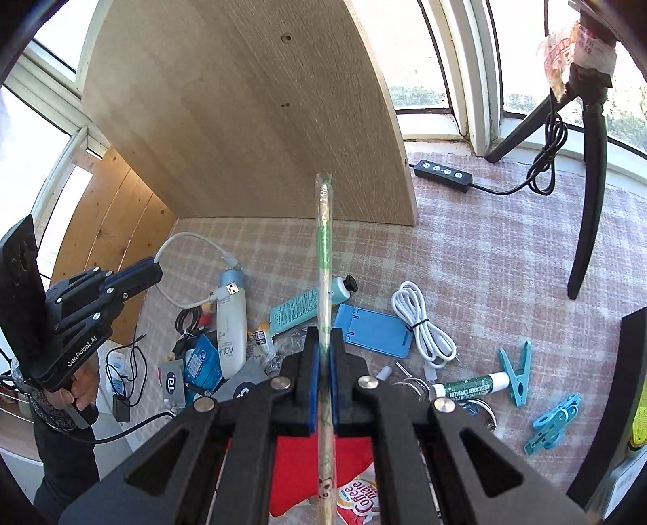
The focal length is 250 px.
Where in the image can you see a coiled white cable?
[421, 323]

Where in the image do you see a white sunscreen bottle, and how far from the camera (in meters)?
(231,323), 0.280 meters

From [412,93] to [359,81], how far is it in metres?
0.174

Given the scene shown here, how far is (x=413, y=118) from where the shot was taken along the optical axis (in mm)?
272

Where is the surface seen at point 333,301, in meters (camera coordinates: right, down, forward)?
(0.008, 0.032, 0.242)

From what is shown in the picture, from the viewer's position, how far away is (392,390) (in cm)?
7.4

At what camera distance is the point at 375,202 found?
0.790ft

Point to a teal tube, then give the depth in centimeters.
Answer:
(303, 303), 26.0 centimeters

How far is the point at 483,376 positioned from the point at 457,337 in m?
0.044

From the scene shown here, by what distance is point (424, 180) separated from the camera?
259 millimetres

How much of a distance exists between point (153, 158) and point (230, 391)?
1.302 ft

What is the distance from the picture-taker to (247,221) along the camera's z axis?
382 mm

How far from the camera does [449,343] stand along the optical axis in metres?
0.179

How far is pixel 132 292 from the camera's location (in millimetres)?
154

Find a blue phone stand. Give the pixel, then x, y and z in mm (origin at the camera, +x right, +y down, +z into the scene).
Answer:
(376,327), at (48, 54, 224)

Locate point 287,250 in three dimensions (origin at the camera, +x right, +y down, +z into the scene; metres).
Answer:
(-0.048, -0.024, 0.318)

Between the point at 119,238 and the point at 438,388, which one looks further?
the point at 119,238

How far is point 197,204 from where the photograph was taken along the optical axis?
0.419m

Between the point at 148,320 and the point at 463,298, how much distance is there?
594mm

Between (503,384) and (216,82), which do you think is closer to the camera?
(503,384)

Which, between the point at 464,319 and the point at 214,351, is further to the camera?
the point at 214,351
